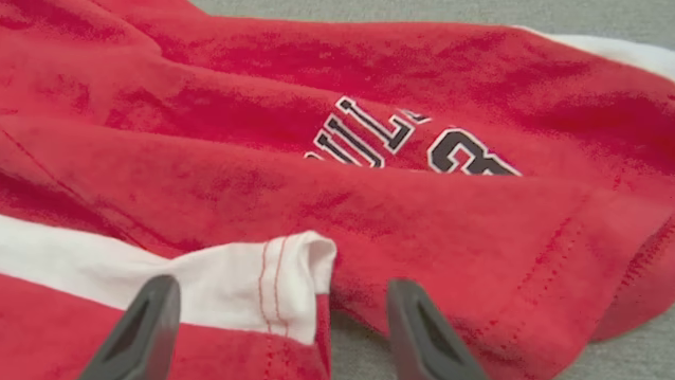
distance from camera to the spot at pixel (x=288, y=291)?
Seen from the camera, the spot at pixel (x=288, y=291) lies at a depth of 4.9in.

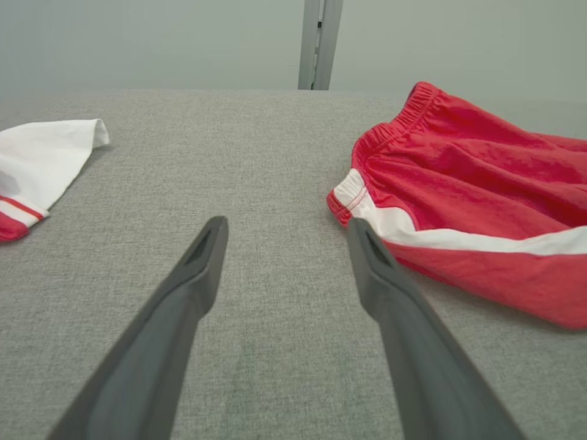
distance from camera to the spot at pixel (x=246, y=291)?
Seen from the camera, the spot at pixel (x=246, y=291) lies at a depth of 6.7in.

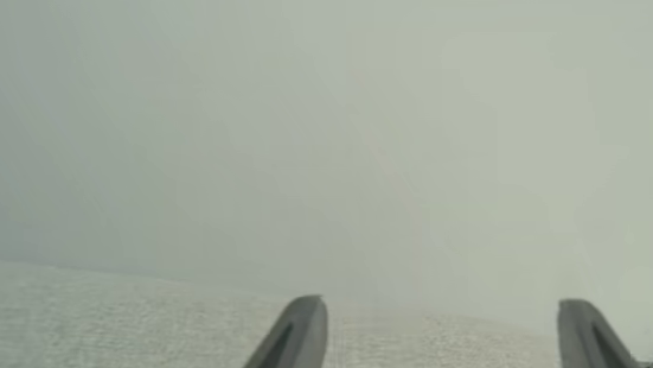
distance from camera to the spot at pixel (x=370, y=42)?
Seen from the camera, the spot at pixel (x=370, y=42) lies at a depth of 19.6in.

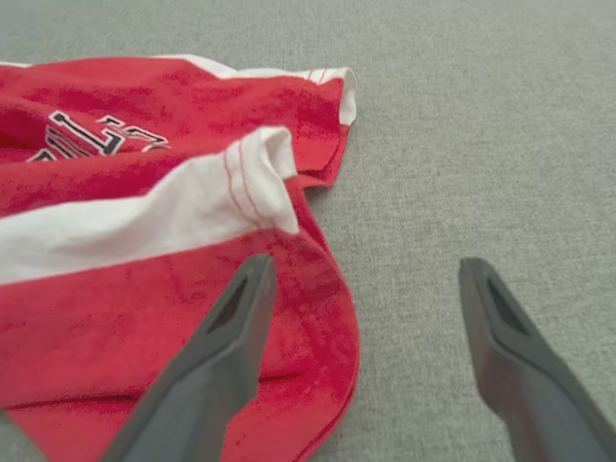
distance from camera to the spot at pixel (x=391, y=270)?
Seen from the camera, the spot at pixel (x=391, y=270) lies at a depth of 6.5in.

